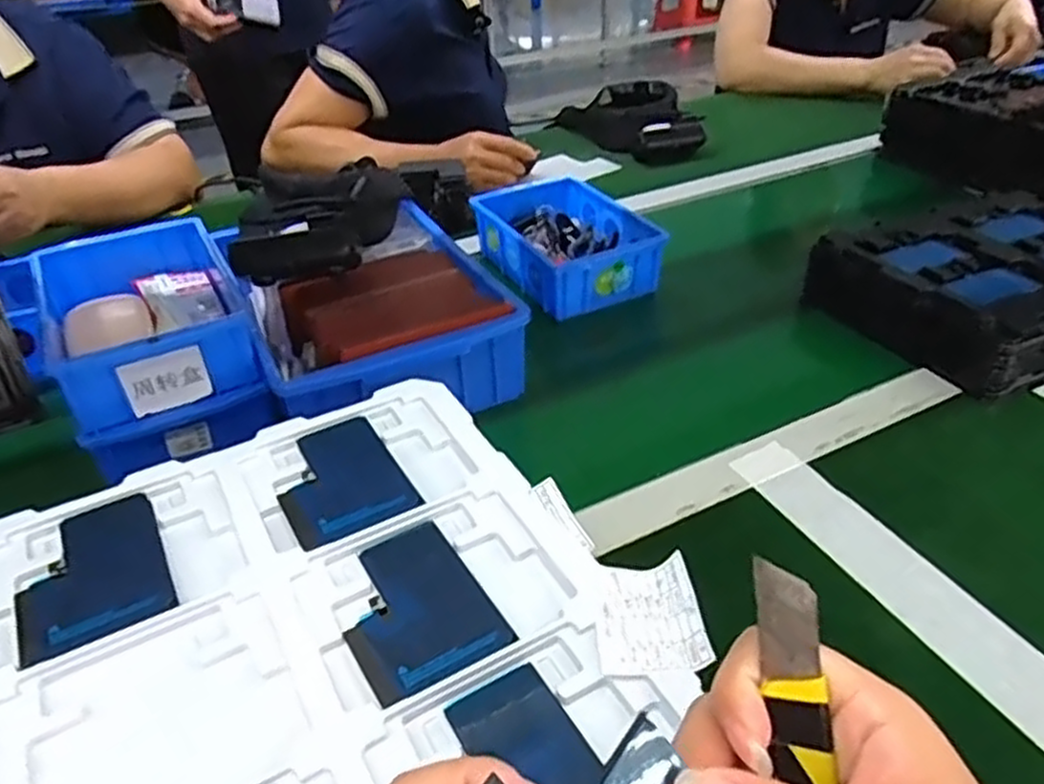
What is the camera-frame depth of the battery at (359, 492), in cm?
44.0
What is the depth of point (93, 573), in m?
0.39
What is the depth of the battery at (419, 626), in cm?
37.0
